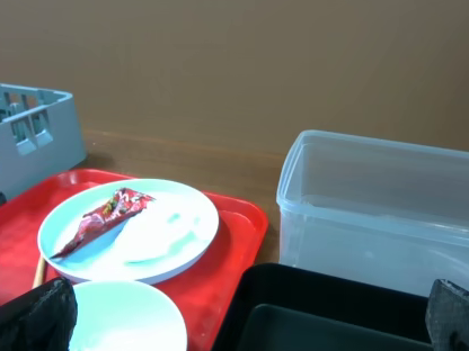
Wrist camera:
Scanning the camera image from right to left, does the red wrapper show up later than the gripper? Yes
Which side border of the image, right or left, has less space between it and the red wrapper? Left
